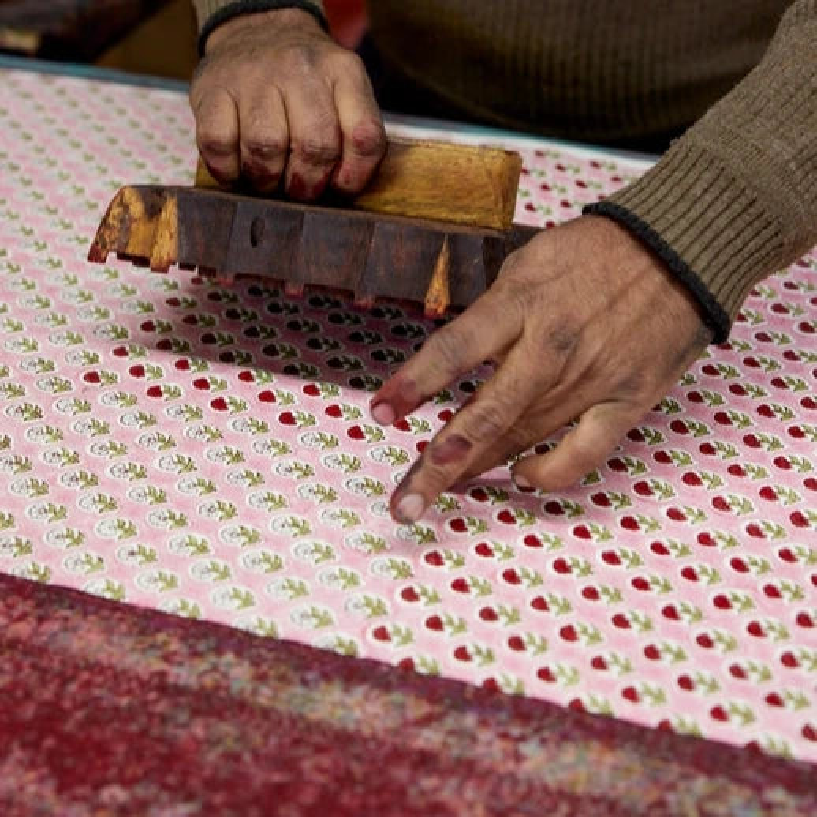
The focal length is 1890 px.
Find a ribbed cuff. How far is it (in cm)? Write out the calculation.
Position in the image: (701, 229)
Edges: (649, 171), (751, 287)
Size in pixels = √((751 − 649)² + (287 − 171)²) = 154 px
Actual size ≈ 7.3 cm
Distance = focal length × actual size ÷ size in pixels = 1890 × 7.3 ÷ 154 = 89.6 cm
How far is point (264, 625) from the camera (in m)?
0.793
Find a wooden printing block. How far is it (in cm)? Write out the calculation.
Position in the image: (338, 232)
Edges: (95, 238), (533, 229)
Size in pixels = √((533 − 95)² + (238 − 229)²) = 438 px
Actual size ≈ 21.2 cm
Distance = focal length × actual size ÷ size in pixels = 1890 × 21.2 ÷ 438 = 91.5 cm
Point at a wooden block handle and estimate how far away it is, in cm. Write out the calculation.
Position in the image: (436, 183)
Edges: (196, 177), (518, 186)
Size in pixels = √((518 − 196)² + (186 − 177)²) = 322 px
Actual size ≈ 16.2 cm
Distance = focal length × actual size ÷ size in pixels = 1890 × 16.2 ÷ 322 = 95.1 cm
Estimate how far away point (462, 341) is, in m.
0.838
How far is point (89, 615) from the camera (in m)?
0.793
